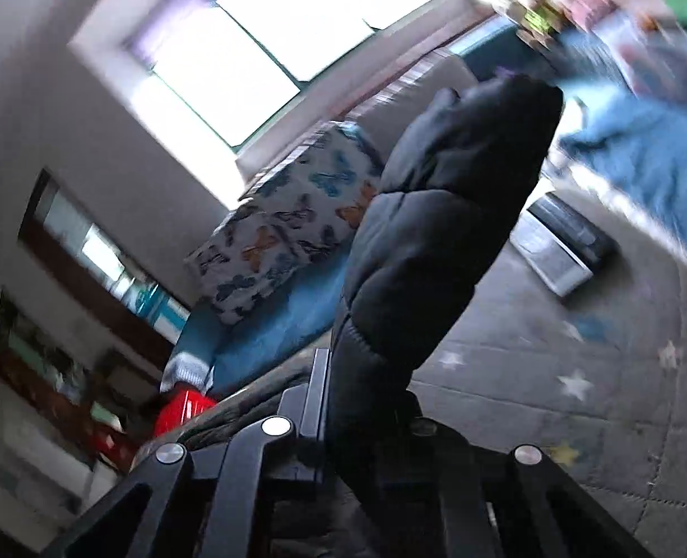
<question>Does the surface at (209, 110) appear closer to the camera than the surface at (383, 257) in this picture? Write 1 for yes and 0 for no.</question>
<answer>0</answer>
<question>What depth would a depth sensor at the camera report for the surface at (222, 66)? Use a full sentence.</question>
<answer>Measured from the camera, the surface at (222, 66) is 2.2 meters away.</answer>
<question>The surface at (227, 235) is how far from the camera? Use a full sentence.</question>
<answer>Along the camera's viewing axis, the surface at (227, 235) is 1.9 meters out.</answer>
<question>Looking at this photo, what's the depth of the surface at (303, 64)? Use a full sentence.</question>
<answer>The range from the camera to the surface at (303, 64) is 2.2 meters.</answer>
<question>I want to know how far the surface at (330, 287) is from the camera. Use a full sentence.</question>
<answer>Relative to the camera, the surface at (330, 287) sits at a depth of 1.5 meters.</answer>
